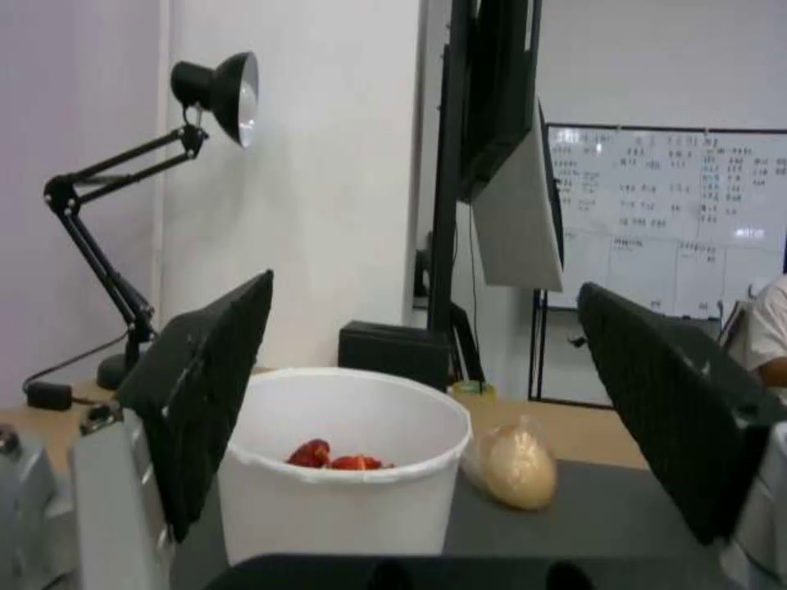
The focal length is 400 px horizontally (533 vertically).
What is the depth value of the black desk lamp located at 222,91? roughly 66.5cm
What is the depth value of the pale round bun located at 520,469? roughly 42.9cm
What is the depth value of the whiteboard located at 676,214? roughly 269.0cm
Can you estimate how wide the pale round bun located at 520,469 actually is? roughly 8.1cm
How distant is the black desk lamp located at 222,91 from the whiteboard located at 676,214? roughly 301.2cm
